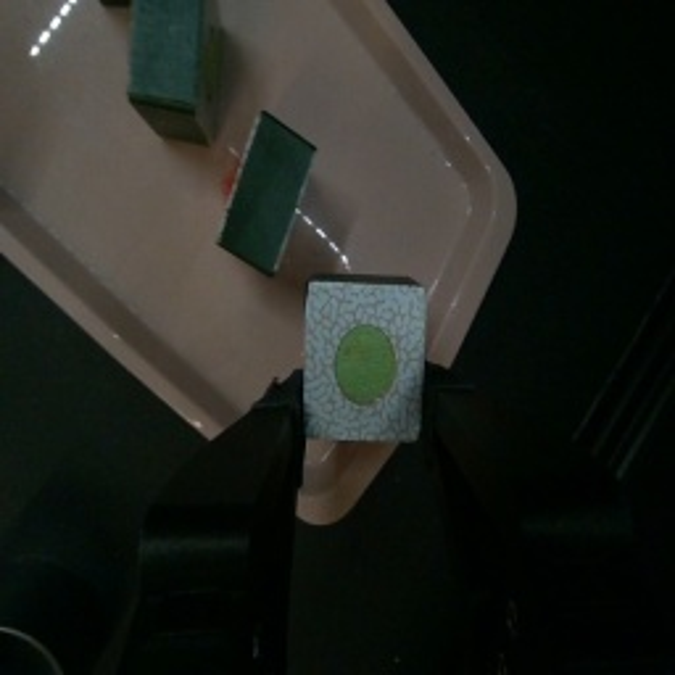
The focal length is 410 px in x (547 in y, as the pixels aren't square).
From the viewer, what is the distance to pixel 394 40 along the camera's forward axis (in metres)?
0.17

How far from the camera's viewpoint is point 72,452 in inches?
6.87

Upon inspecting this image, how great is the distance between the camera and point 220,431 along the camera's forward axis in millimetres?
171

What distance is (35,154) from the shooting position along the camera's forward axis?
16.1cm

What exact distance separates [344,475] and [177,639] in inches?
5.07

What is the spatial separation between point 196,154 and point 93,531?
0.13 m

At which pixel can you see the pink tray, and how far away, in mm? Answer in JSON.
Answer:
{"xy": [159, 251], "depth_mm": 172}

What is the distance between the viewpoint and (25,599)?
16.7cm

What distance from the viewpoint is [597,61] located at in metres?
0.20

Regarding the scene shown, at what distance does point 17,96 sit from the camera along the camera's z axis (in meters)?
0.16

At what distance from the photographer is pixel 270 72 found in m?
0.17

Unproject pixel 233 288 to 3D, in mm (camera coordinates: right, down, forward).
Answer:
(-46, -16, 179)

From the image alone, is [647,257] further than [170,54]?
Yes

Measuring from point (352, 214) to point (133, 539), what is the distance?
14.6 cm

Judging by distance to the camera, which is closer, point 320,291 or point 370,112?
point 320,291

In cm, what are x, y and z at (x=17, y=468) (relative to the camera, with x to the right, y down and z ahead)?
(-13.5, 4.1, 17.1)

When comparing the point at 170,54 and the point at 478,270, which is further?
the point at 478,270

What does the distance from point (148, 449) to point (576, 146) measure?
0.23 m
